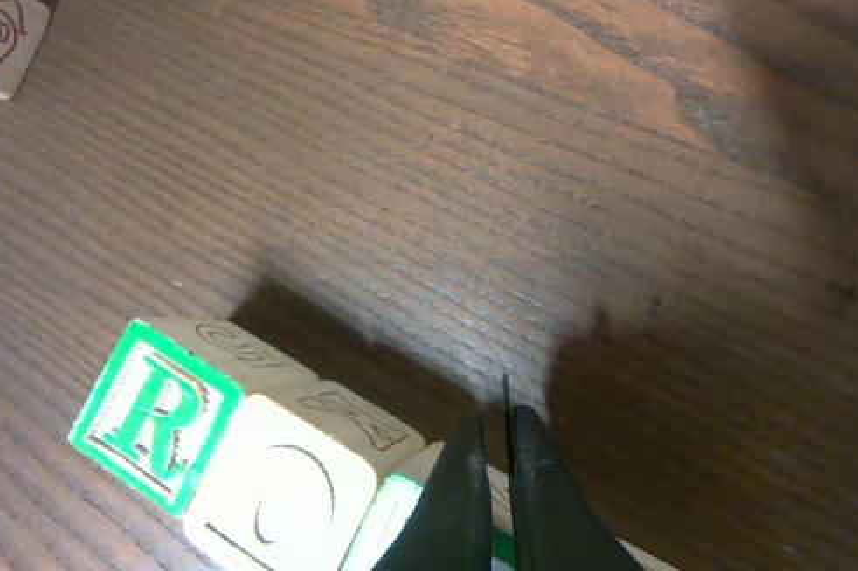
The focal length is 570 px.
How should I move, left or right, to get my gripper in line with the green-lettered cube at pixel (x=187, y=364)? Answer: The answer is left.
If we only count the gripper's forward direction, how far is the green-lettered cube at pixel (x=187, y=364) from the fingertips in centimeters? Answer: Close to 1.7 centimeters.
